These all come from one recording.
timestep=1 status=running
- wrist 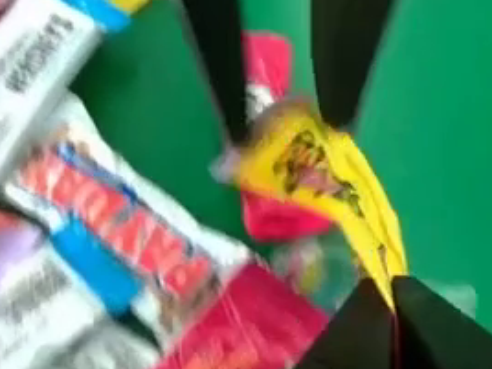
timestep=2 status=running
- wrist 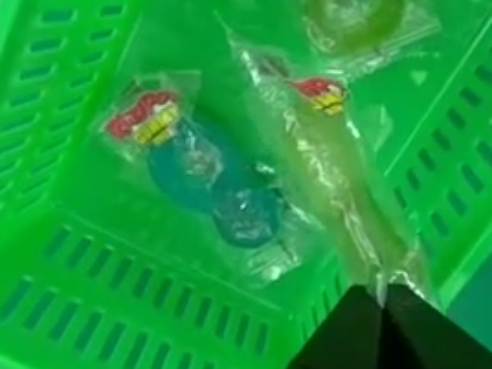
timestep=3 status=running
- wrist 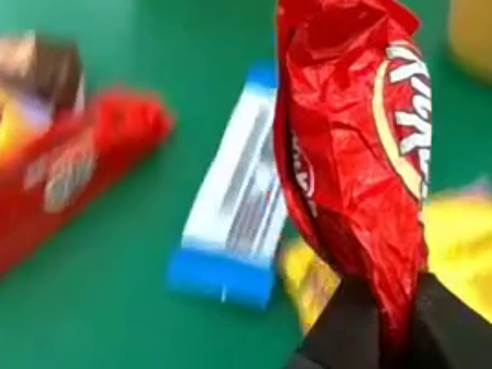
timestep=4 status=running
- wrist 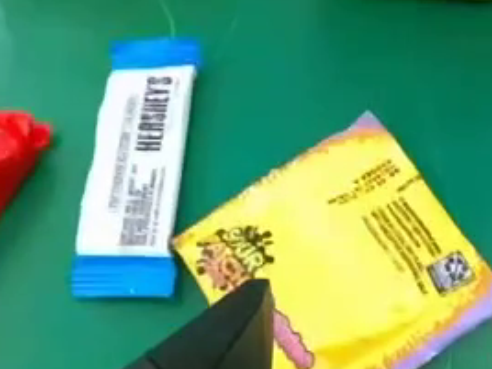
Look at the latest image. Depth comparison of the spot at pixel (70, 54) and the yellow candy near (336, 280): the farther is the spot at pixel (70, 54).
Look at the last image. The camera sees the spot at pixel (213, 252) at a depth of 0.179 meters.
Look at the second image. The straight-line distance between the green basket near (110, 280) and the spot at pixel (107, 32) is 0.071 meters.
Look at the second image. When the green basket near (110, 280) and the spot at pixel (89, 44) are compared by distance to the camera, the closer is the spot at pixel (89, 44).
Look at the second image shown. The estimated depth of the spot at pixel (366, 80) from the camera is 0.167 meters.
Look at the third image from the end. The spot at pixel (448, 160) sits 0.150 meters from the camera.
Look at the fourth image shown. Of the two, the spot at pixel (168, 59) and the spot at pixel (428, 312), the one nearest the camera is the spot at pixel (428, 312).
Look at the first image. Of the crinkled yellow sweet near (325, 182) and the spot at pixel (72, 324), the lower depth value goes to the crinkled yellow sweet near (325, 182).
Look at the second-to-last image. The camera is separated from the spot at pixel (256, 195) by 0.195 meters.
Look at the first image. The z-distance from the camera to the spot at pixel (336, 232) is 0.218 meters.
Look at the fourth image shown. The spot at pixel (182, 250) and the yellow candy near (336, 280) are 0.048 meters apart.
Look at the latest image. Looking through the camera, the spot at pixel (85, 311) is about 0.190 meters away.
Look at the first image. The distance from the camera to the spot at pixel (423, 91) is 0.248 meters.
